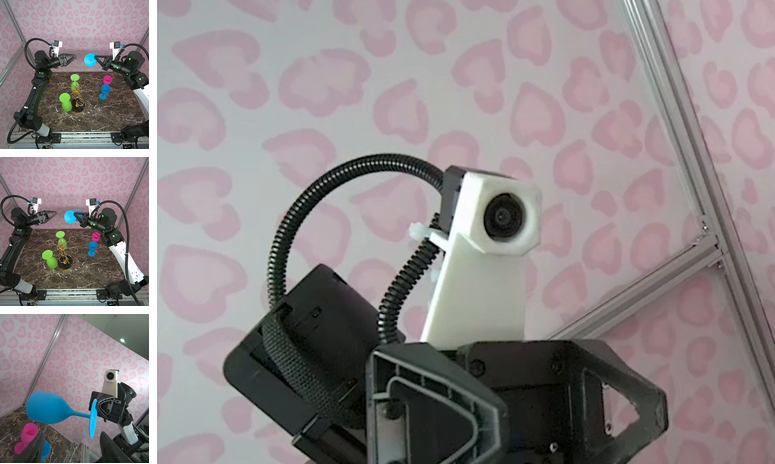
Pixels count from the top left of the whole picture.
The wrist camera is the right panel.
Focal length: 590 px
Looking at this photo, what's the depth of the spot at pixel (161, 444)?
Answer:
27.7 inches
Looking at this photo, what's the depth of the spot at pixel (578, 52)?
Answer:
30.7 inches
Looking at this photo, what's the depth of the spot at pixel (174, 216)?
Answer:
28.0 inches
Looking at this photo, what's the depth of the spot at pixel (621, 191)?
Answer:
31.2 inches
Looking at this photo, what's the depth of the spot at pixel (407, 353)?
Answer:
9.7 inches
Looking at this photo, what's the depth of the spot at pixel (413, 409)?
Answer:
9.6 inches
